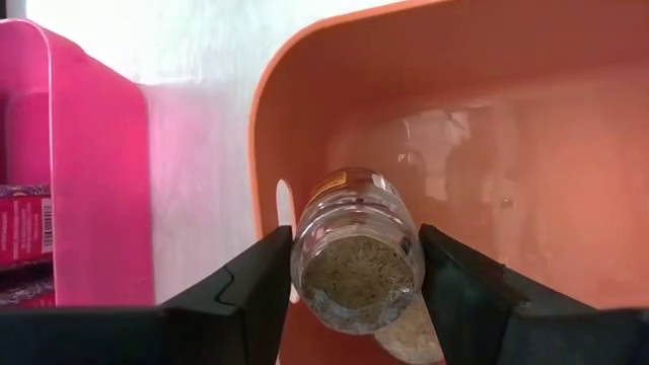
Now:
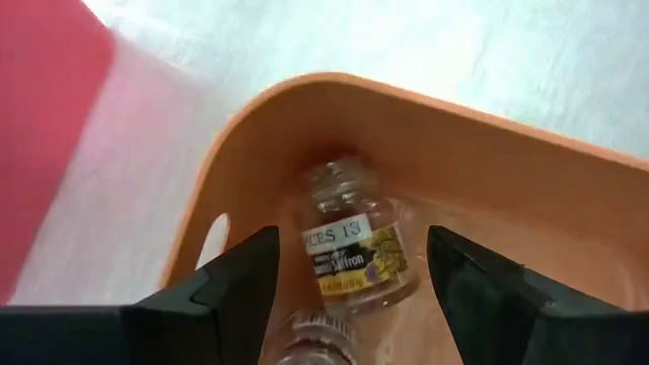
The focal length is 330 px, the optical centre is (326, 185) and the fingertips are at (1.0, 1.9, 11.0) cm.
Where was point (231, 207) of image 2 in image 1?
[284, 171]
